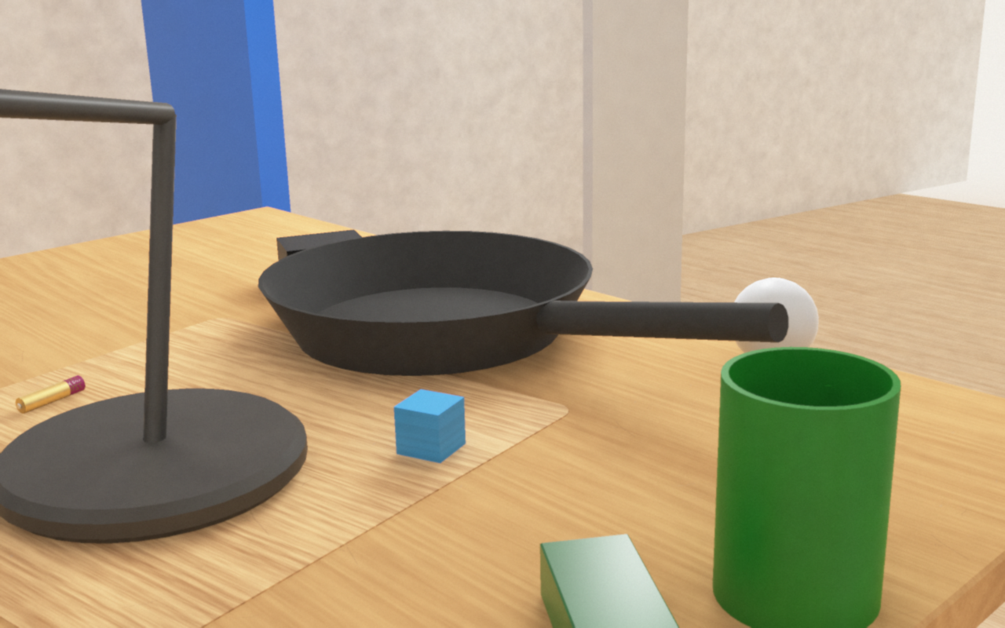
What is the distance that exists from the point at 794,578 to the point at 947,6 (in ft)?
16.935

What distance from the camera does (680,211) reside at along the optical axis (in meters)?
3.391

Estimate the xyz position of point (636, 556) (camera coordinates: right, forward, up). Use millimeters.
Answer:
(55, 461, -100)

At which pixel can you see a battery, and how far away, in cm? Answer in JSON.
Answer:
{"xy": [49, 394], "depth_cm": 69.7}

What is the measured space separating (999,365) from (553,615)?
9.584 ft

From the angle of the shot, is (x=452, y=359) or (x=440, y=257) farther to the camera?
(x=440, y=257)

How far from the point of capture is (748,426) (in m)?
0.433

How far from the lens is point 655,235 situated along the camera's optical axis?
3.330 m

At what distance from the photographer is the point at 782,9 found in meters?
4.498

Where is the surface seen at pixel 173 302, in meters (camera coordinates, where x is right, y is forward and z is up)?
(-0.266, 0.906, 0.009)

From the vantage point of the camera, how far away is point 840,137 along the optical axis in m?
4.862

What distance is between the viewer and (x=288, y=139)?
3537 millimetres

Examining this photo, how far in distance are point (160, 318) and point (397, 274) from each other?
32.8 centimetres

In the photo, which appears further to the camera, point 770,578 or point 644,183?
point 644,183

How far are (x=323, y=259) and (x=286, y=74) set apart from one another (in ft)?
9.001

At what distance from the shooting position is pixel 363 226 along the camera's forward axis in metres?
3.753

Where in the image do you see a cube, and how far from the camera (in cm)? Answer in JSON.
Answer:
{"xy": [429, 425], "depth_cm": 60.3}

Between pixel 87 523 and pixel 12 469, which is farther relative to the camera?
pixel 12 469

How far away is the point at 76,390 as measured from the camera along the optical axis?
713 mm
